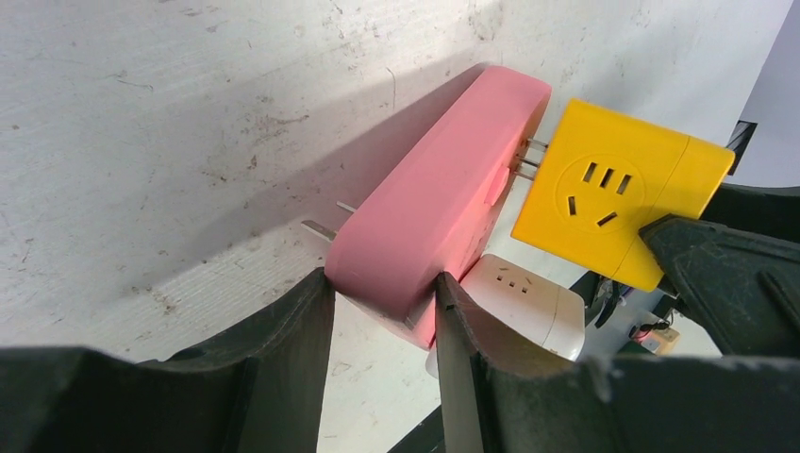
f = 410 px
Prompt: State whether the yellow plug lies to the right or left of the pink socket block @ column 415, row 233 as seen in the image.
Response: right

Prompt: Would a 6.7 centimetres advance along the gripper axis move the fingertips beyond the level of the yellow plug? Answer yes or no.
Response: yes

